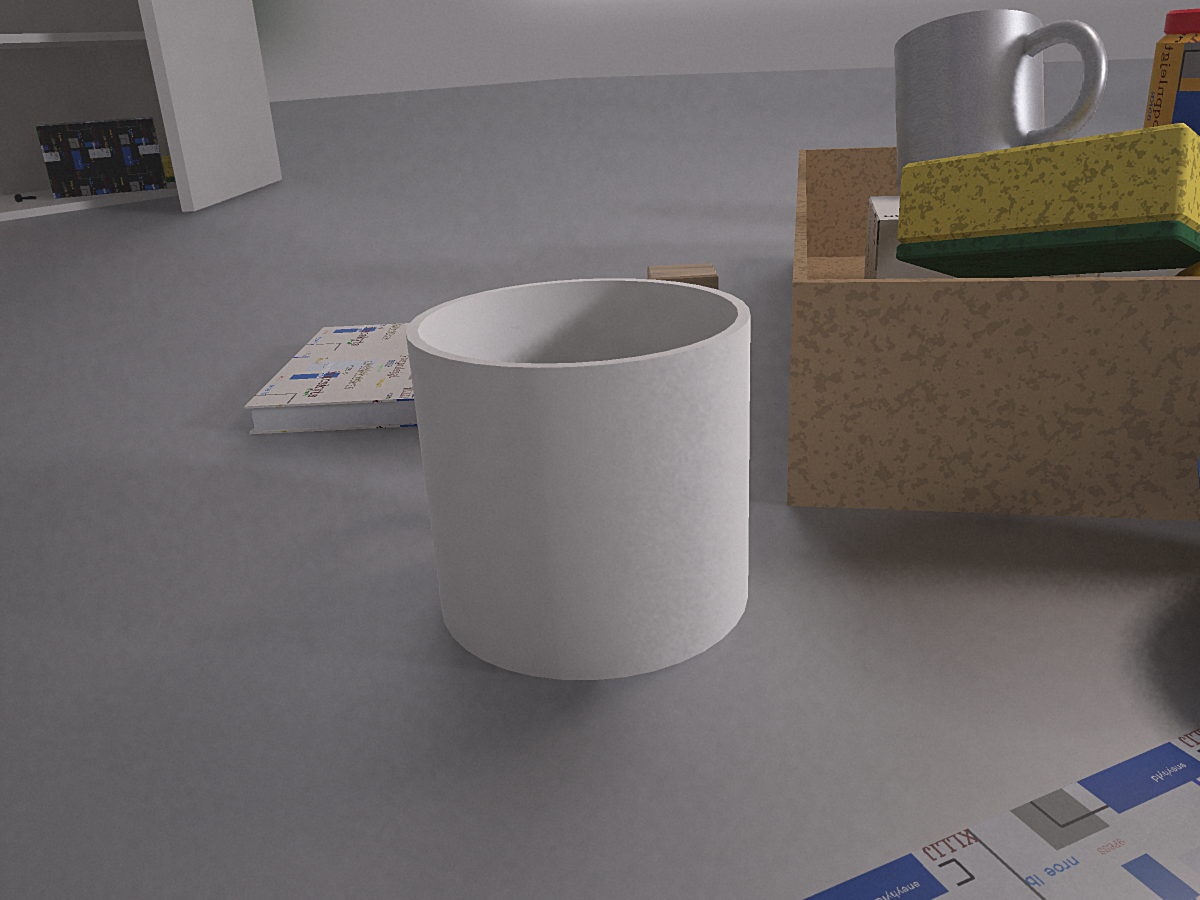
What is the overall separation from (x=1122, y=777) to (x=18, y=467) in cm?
39.5

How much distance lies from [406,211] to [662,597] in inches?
33.55

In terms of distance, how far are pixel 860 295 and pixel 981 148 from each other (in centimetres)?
22.6

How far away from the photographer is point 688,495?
228 millimetres

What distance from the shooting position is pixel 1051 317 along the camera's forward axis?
0.933ft

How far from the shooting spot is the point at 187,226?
3.241 ft

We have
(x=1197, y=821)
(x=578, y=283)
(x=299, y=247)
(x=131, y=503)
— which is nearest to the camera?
(x=1197, y=821)

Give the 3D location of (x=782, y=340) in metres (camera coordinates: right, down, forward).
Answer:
(0.094, -0.057, 0.503)

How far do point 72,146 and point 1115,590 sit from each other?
128.2 centimetres

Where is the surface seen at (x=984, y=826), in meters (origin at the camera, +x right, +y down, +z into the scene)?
(0.074, 0.073, 0.188)

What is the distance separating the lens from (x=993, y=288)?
284 mm

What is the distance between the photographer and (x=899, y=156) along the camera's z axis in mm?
503

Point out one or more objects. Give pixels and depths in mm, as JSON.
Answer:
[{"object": "sponge", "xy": [1057, 207], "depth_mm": 334}]

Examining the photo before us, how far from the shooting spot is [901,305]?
29.1 cm

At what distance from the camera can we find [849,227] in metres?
0.67

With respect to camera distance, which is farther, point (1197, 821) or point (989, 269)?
point (989, 269)

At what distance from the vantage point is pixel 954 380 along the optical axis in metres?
0.30

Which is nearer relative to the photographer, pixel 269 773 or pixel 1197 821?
pixel 1197 821
